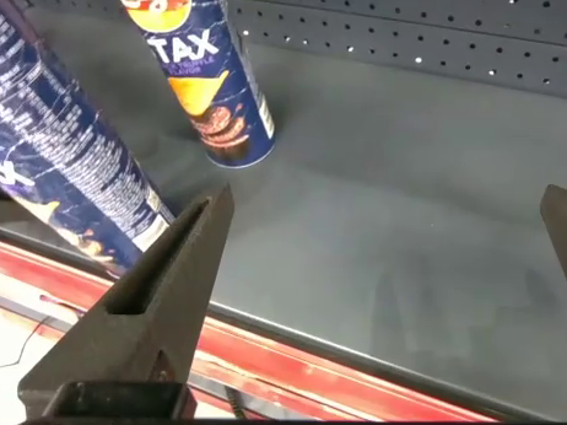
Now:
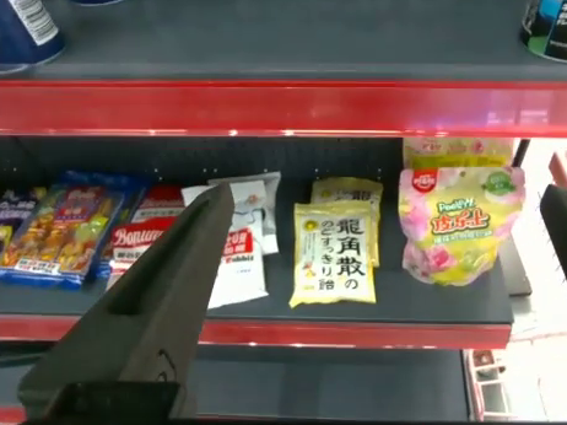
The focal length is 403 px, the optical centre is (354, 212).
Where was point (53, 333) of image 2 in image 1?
hidden
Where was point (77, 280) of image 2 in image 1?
hidden
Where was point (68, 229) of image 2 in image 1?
hidden
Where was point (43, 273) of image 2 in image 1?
hidden
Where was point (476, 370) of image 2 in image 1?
out of view
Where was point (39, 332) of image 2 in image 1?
hidden
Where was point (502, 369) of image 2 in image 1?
out of view
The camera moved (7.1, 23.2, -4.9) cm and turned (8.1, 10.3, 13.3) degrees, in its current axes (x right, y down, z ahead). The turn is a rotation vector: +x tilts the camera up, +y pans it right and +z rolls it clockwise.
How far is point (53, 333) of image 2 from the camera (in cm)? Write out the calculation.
Match in image 1: hidden, so can't triangulate
Estimated depth ~ 63.9 cm
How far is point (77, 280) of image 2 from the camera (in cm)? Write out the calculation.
Match in image 1: hidden, so can't triangulate
Estimated depth ~ 63.4 cm
